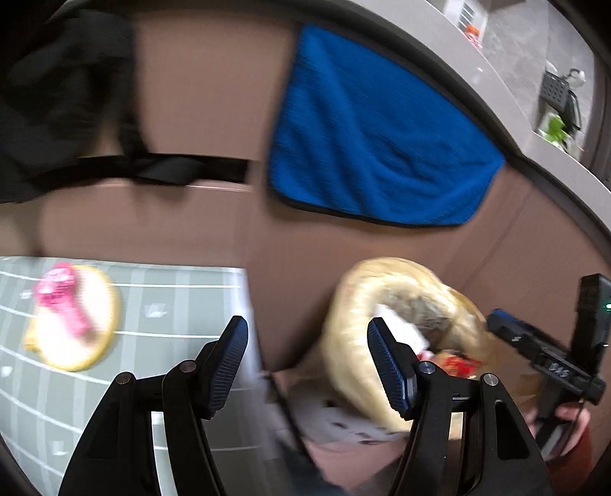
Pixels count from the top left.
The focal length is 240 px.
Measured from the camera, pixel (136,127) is 12.4 cm away.
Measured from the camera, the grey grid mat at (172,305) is 19.7 cm away.
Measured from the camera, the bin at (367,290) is 29.3 cm away.
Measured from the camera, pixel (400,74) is 15.1 cm away.
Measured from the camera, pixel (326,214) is 25.1 cm away.
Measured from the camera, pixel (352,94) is 15.8 cm away.
